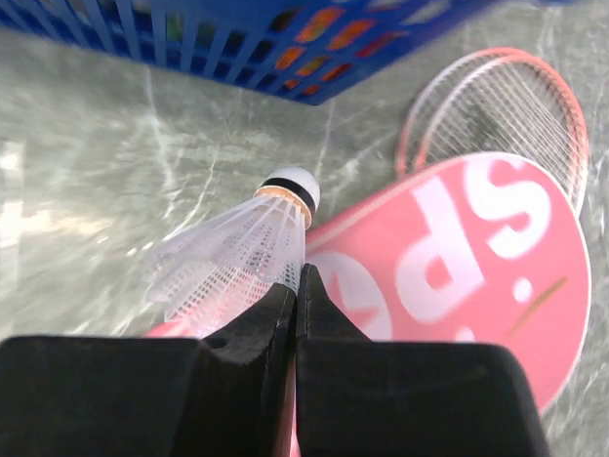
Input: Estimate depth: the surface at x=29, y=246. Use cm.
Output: Roughly 24.1 cm.
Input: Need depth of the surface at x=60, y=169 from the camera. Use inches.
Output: Roughly 9.8 in.
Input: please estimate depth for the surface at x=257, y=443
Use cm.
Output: Roughly 6.2 cm.
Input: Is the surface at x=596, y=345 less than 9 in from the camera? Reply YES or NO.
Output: NO.
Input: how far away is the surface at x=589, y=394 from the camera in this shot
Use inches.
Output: Roughly 15.4 in.
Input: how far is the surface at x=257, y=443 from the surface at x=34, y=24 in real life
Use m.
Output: Roughly 0.280 m.
